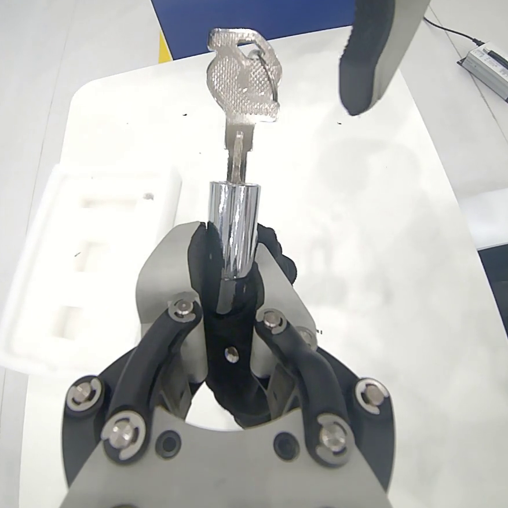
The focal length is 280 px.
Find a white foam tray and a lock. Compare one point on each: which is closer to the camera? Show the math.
White foam tray: pixel (32, 286), depth ~ 37.4 cm
Lock: pixel (234, 227), depth ~ 10.5 cm
Depths: 10.5 < 37.4
Answer: lock
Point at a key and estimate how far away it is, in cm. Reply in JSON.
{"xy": [244, 81], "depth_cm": 9.8}
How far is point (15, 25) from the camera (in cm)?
178.0
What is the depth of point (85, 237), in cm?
39.2
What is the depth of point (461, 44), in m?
1.175
